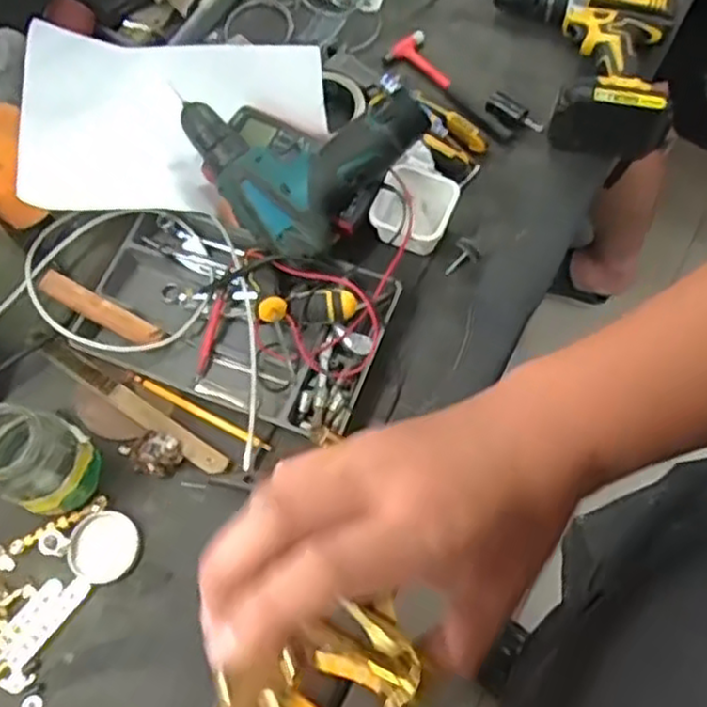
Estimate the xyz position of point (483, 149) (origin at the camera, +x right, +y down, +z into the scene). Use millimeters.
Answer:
(137, -215, 772)

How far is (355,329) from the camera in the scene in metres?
0.675

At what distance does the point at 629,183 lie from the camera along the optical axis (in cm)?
124.1

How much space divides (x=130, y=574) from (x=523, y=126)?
588mm

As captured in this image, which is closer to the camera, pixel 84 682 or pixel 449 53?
pixel 84 682

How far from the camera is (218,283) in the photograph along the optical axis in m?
0.708

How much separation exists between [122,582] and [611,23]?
2.448ft

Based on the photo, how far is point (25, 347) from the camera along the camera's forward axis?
0.701 meters

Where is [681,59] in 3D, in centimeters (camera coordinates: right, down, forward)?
(46.8, -41.9, 104.7)

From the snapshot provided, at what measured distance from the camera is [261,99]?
29.87 inches

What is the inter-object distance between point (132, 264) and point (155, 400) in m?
0.149

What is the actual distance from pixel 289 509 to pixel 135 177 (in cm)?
52.8

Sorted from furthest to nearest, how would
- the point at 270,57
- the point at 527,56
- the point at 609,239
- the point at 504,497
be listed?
1. the point at 609,239
2. the point at 527,56
3. the point at 270,57
4. the point at 504,497

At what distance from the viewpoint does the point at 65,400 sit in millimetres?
687

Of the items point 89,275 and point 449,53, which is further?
point 449,53

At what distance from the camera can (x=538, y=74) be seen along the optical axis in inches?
33.27

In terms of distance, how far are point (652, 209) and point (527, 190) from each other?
2.080 feet

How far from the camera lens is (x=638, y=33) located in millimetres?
799

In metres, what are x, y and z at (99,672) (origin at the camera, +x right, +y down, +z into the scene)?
(-0.209, 0.262, 0.602)

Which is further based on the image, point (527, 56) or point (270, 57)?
point (527, 56)

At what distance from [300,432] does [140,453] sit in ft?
0.466

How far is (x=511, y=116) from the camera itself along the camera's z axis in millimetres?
784

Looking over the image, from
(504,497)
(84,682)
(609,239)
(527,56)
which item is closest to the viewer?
(504,497)
